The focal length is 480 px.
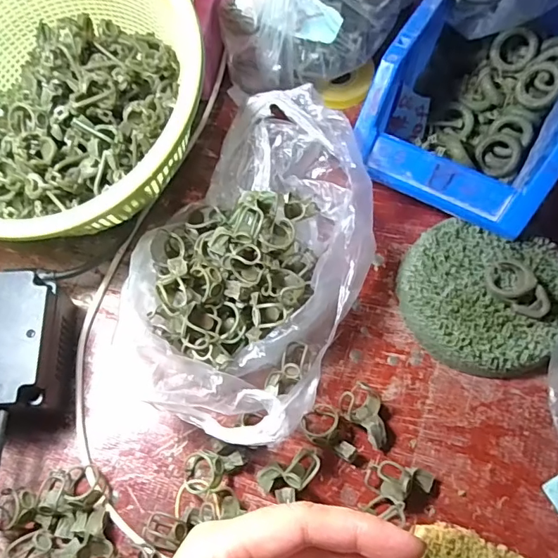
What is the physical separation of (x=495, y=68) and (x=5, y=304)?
0.366m

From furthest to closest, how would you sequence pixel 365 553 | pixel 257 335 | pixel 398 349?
pixel 398 349 → pixel 257 335 → pixel 365 553

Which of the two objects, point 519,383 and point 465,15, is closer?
point 519,383

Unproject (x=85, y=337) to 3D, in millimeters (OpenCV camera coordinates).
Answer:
(-127, 39, 305)

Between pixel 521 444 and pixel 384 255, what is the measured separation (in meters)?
0.144

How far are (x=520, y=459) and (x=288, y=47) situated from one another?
0.306 meters

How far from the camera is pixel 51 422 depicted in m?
0.277

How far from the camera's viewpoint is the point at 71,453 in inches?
10.76

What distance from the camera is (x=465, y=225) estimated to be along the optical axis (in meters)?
0.323

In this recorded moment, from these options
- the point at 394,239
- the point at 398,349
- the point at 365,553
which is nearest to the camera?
the point at 365,553

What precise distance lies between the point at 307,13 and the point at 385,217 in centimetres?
14.6

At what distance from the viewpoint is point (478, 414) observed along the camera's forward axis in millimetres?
292

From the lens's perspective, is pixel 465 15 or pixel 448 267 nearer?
pixel 448 267

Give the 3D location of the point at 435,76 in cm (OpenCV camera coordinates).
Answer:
(11.4, -14.7, 37.8)

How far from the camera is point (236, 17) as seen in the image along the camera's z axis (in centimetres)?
35.6

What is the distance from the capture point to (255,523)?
18.4 cm

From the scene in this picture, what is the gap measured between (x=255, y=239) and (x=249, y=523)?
154 mm

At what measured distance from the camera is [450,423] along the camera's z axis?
0.289 metres

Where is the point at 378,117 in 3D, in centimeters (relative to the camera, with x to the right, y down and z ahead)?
(6.2, -10.1, 32.0)

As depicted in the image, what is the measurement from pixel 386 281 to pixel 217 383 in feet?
0.455

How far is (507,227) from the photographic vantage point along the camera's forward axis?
31.1 centimetres

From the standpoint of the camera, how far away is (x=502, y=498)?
0.888 ft

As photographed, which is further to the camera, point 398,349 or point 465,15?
point 465,15
